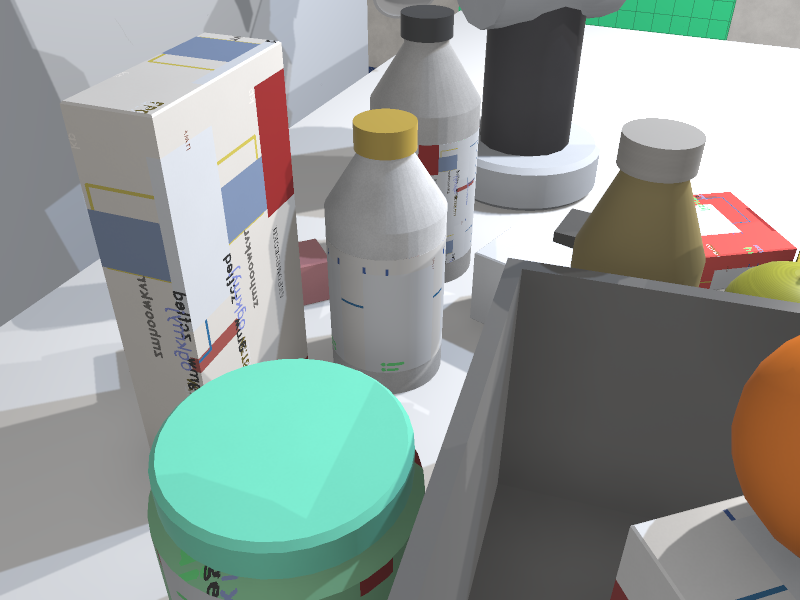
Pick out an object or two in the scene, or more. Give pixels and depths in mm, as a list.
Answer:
- bottle (386, 255): 352 mm
- jar (284, 486): 212 mm

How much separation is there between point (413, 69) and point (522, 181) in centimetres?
16.0

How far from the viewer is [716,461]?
0.996ft

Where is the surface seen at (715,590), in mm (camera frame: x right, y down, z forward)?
(90, 83, 215)

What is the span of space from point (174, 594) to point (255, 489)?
45mm

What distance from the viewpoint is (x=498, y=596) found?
30.0 centimetres

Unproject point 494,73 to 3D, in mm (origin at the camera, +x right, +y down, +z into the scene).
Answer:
(69, -165, 549)

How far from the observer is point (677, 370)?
28.5 centimetres

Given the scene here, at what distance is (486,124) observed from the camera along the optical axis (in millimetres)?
577

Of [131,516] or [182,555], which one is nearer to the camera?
[182,555]

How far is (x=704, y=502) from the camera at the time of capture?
31.7cm

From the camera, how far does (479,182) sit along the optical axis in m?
0.568

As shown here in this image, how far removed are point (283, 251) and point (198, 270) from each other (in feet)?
0.228

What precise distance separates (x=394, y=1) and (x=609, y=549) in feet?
2.056

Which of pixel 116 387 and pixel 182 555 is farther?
pixel 116 387

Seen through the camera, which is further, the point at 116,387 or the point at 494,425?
the point at 116,387

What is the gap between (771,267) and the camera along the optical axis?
38.8cm

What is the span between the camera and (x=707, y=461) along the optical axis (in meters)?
0.305
